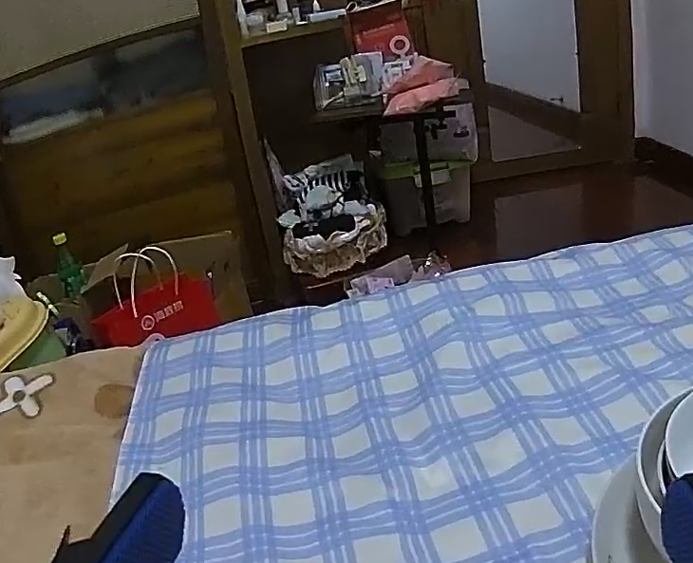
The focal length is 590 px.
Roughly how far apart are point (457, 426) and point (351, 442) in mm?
80

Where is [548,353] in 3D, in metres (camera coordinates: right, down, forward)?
(0.166, 0.059, 0.461)

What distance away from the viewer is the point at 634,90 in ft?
7.130

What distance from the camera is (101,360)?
595 millimetres

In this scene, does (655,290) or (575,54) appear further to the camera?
(575,54)

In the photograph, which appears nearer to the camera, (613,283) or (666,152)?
(613,283)

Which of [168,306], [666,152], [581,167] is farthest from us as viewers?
[581,167]

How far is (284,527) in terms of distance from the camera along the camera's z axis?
35.8 centimetres

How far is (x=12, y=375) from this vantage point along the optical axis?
23.36 inches

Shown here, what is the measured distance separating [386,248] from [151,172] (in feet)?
2.150

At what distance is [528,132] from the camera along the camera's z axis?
7.215ft

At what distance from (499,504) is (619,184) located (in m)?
2.040

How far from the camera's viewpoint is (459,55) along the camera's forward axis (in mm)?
1970

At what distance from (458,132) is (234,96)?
689mm

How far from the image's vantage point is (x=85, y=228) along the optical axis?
150.3 centimetres

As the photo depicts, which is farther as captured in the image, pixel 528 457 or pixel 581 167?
pixel 581 167

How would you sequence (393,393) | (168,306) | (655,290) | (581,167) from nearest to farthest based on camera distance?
1. (393,393)
2. (655,290)
3. (168,306)
4. (581,167)

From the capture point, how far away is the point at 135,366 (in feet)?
1.863

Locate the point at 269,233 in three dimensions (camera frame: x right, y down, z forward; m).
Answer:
(-0.203, -0.126, 1.517)

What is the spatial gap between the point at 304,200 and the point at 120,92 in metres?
0.583

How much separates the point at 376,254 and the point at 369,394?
40.25 inches

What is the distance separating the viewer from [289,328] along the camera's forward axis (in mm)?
582

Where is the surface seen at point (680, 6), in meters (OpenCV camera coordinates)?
(1.183, -1.042, 1.725)
